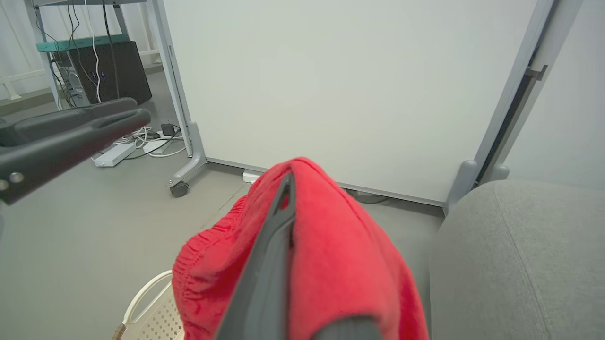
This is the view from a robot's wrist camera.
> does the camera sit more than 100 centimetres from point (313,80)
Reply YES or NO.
NO.
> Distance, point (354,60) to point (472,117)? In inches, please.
13 inches.
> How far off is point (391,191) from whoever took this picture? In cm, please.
77 centimetres.
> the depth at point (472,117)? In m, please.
0.58 metres.
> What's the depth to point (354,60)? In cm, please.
60 centimetres.
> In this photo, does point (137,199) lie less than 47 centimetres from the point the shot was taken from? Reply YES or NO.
NO.
